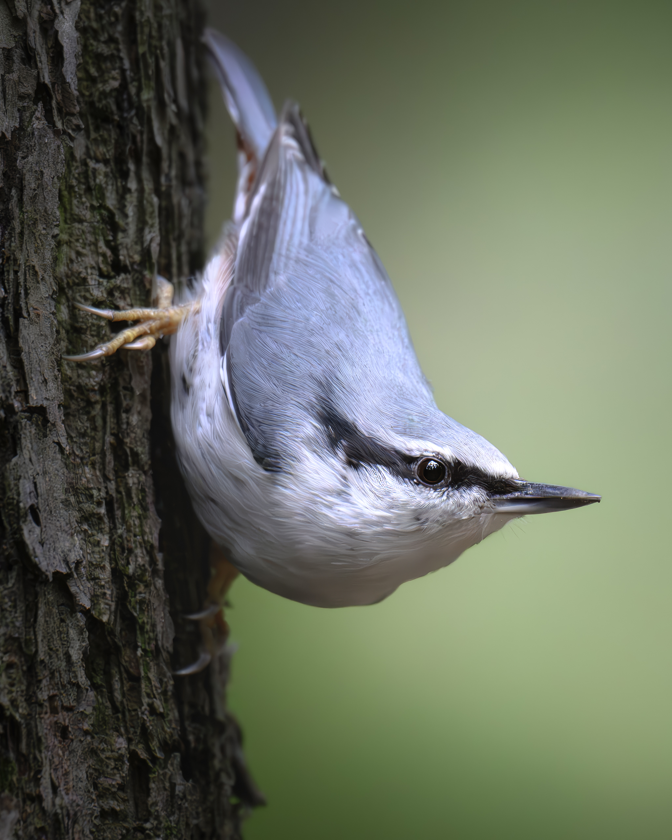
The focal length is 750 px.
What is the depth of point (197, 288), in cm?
17.1
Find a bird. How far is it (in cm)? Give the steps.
Position in the image: (315, 390)
Opposite edges: (206, 33), (390, 591)
Apparent span = √((390 - 206)² + (591 - 33)²) = 588 px
True span ≈ 11.5 cm
Distance = focal length · true span / apparent span = 750 · 11.5 / 588 = 14.7 cm
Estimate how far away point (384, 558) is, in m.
0.138
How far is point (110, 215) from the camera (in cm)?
14.9
